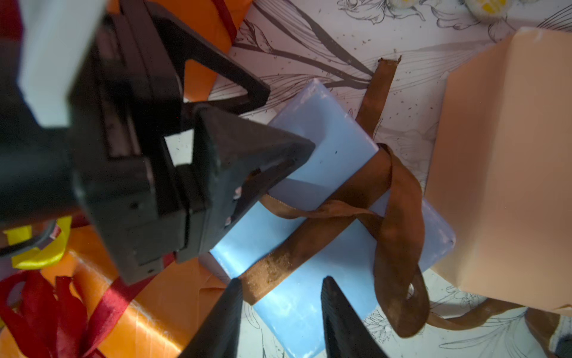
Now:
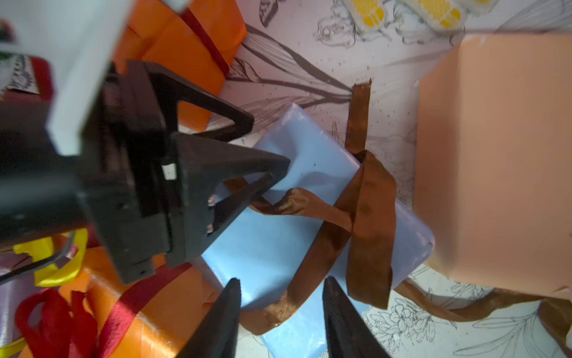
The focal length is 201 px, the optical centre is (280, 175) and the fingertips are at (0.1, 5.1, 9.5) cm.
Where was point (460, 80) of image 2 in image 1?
[507, 80]
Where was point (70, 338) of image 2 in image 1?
[57, 322]
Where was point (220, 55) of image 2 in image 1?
[228, 14]
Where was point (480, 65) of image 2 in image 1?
[532, 65]
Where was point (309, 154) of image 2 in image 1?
[332, 140]
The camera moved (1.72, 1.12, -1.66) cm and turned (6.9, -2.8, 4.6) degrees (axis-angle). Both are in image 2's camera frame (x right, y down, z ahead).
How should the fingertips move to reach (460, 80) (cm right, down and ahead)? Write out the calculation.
Match in image 1: (507, 80)
Lens distortion: small
Without the rotation = (507, 80) rotated by (-6.9, 2.8, -4.6) degrees = (510, 86)
Parallax in x = 510 − 460 = 50 px
Pixels from centre = 510 − 280 = 230 px
Depth = (focal length × move right − pixels from centre × move ahead) / parallax = (201 × 1.72 − 230 × (-1.66)) / 50 = (345.72 − (-381.8)) / 50 = 727.52 / 50 = 14.6 cm
Right of the camera ≈ 13.1 cm
Down from the camera ≈ -6.4 cm
From the fingertips = (right, down, depth) − fingertips = (13.1, -6.4, 14.6) − (0.1, 5.1, 9.5) = (13.0, -11.5, 5.1) cm
Would the fingertips close on that exact spot? no
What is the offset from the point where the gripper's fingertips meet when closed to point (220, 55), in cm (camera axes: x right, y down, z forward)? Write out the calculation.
Match in image 1: (228, 14)
Lens distortion: small, but non-square pixels can throw off triangulation
Depth ≈ 21.1 cm
Right of the camera ≈ -6.4 cm
Down from the camera ≈ -11.8 cm
From the fingertips = (right, down, depth) − fingertips = (-6.4, -11.8, 21.1) − (0.1, 5.1, 9.5) = (-6.5, -16.9, 11.6) cm
Would the fingertips close on that exact spot? no
